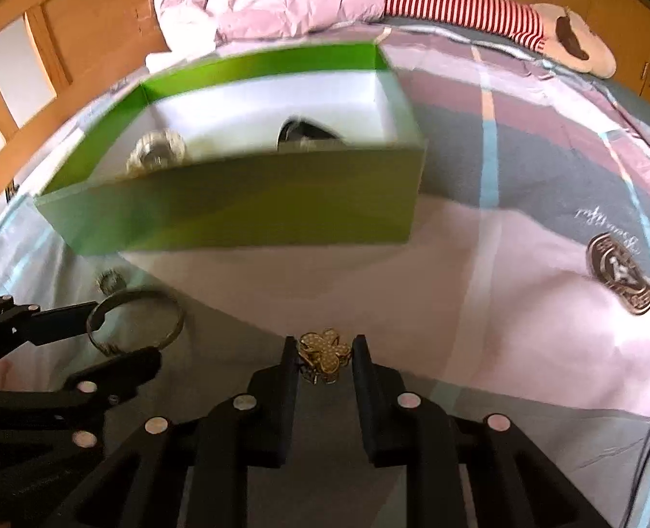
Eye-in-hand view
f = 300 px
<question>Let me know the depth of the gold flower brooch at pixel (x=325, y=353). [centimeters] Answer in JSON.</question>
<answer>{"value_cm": 12.0}</answer>
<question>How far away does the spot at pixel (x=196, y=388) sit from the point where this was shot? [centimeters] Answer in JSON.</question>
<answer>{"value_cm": 13.8}</answer>
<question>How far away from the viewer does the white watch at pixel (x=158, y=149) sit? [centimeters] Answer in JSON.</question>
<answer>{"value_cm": 22.4}</answer>
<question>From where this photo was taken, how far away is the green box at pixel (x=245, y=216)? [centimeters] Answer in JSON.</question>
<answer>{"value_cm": 16.2}</answer>
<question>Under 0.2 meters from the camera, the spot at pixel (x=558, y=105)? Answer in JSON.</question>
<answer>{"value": false}</answer>
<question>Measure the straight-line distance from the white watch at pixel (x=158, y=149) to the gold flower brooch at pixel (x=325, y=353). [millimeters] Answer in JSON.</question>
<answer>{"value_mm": 231}</answer>
